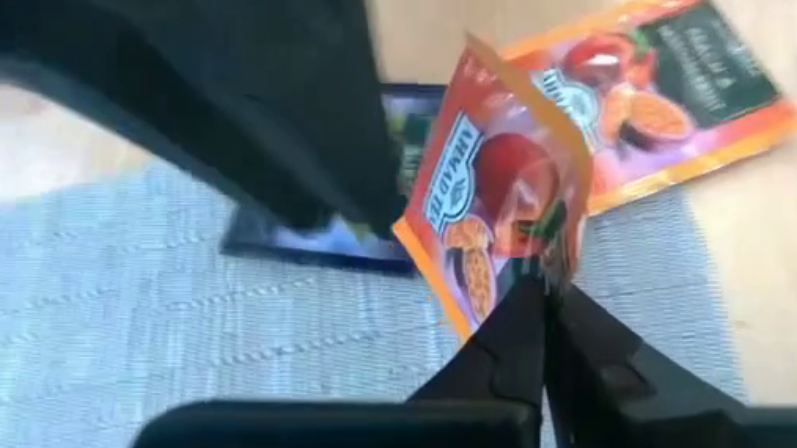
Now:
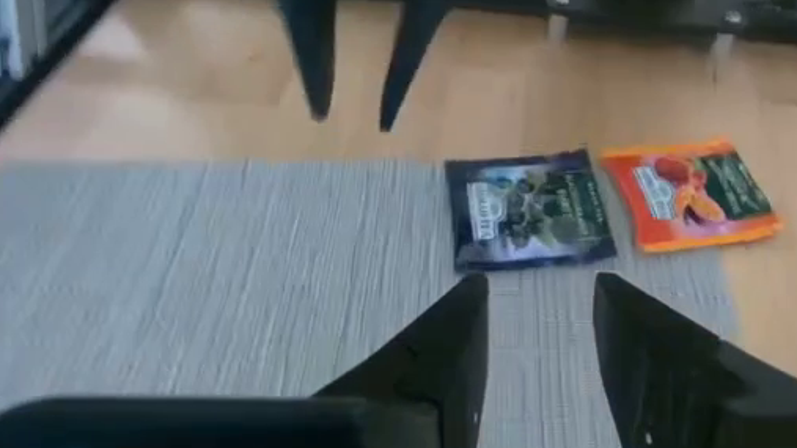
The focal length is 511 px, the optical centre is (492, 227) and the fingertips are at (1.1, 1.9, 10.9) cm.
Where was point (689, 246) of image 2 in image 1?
[626, 197]
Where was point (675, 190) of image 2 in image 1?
[601, 99]
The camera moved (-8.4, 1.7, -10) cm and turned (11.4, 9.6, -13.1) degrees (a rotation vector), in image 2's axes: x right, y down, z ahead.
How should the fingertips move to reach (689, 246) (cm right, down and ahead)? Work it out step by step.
Same point in image 1: (626, 197)
Lens distortion: small
Corrected for the turn = (626, 197) rotated by (-11.4, -9.6, 13.1) degrees = (531, 319)
Shift in x = 531 - 689 = -158 px
Pixels from centre = 531 - 492 = 39 px
Depth = (focal length * move right - pixels from centre * move ahead) / shift = (511 * (-8.4) - 39 * (-10)) / (-158) = (-4292.4 - (-390)) / (-158) = -3902.4 / (-158) = 24.7 cm
Right of the camera = (x - centre x) * depth / focal length = (689 - 492) * 24.7 / 511 = 9.5 cm
Down from the camera = (y - centre y) * depth / focal length = (246 - 227) * 24.7 / 511 = 0.9 cm
From the fingertips = (right, down, depth) - fingertips = (9.5, 0.9, 24.7) - (1.1, 1.9, 10.9) = (8.4, -1.0, 13.8) cm
Would the fingertips close on that exact spot? no
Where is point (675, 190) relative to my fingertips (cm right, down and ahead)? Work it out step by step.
Same point in image 1: (601, 99)
Lens distortion: small
Corrected for the turn = (601, 99) rotated by (-11.4, -9.6, 13.1) degrees = (526, 221)
Shift in x = 526 - 675 = -149 px
Pixels from centre = 526 - 492 = 34 px
Depth = (focal length * move right - pixels from centre * move ahead) / shift = (511 * (-8.4) - 34 * (-10)) / (-149) = (-4292.4 - (-340)) / (-149) = -3952.4 / (-149) = 26.5 cm
Right of the camera = (x - centre x) * depth / focal length = (675 - 492) * 26.5 / 511 = 9.5 cm
Down from the camera = (y - centre y) * depth / focal length = (190 - 227) * 26.5 / 511 = -1.9 cm
From the fingertips = (right, down, depth) - fingertips = (9.5, -1.9, 26.5) - (1.1, 1.9, 10.9) = (8.4, -3.8, 15.6) cm
Would the fingertips close on that exact spot? no
